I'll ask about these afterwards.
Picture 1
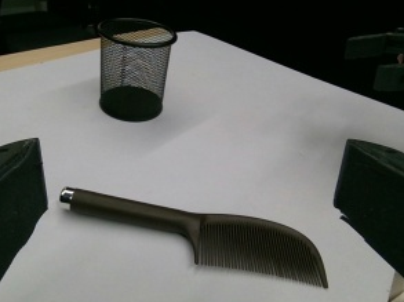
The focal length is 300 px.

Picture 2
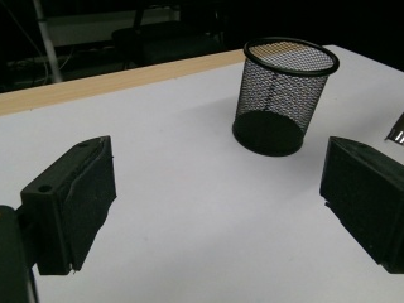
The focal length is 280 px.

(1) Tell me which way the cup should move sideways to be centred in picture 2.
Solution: Left
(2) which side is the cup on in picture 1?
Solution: Left
